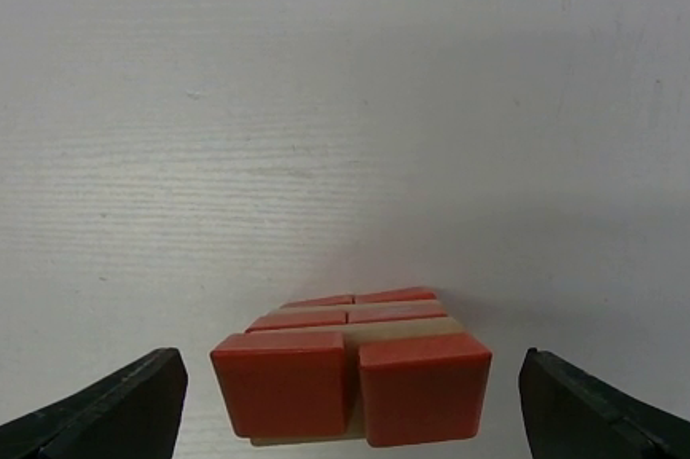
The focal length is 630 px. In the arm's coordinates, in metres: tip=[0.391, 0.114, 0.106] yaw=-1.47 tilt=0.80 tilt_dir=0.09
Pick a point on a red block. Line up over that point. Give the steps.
Red block: pixel (423, 383)
Spot straight below the gripper: (348, 364)
Offset right in the picture ≈ 0.017 m
Offset up in the picture ≈ -0.004 m
Picture right, in the arm's axes = (cos(yaw), sin(yaw)) = (cos(-1.47), sin(-1.47)) = (0.101, -0.995)
Picture up, in the arm's axes = (-sin(yaw), cos(yaw)) = (0.995, 0.101)
Move = offset right × picture right + offset up × picture up = 0.017 × (0.101, -0.995) + (-0.004) × (0.995, 0.101) = (-0.002, -0.017) m
New position = tip + move = (0.391, 0.114) + (-0.002, -0.017) = (0.389, 0.097) m
Length of the move = √((-0.002)² + (-0.017)²) = 0.017 m
Lined up before moving (within 0.02 m)? 0.017 < 0.02, so yes
